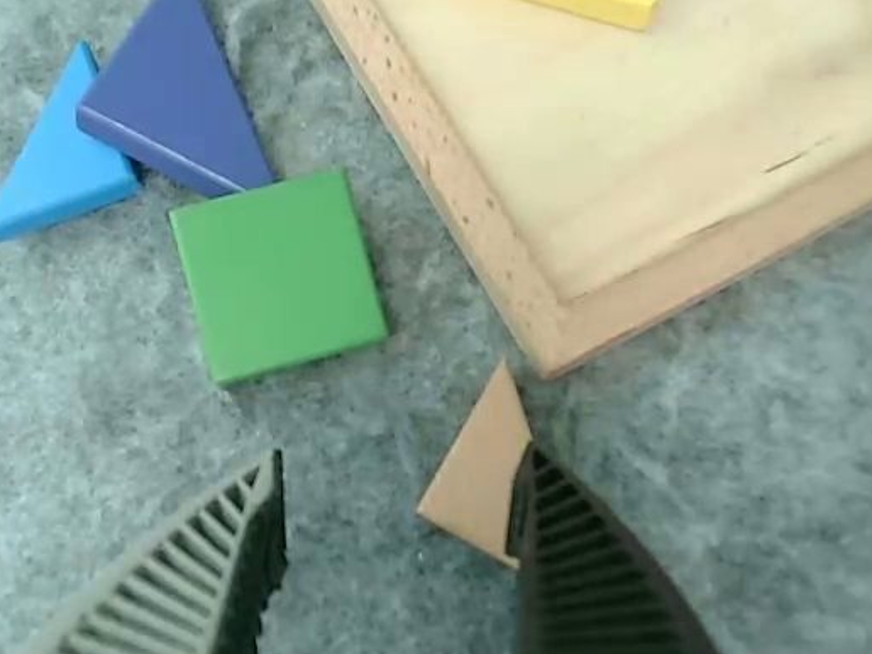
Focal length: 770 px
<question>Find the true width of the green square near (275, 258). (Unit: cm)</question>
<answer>3.0 centimeters</answer>
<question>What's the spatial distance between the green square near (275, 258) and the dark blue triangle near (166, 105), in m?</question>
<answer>0.040 meters</answer>
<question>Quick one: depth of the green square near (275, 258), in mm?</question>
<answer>131 millimeters</answer>
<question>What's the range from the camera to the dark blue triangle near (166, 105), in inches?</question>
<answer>5.7 inches</answer>
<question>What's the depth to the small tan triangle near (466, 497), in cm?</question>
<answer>12.8 centimeters</answer>
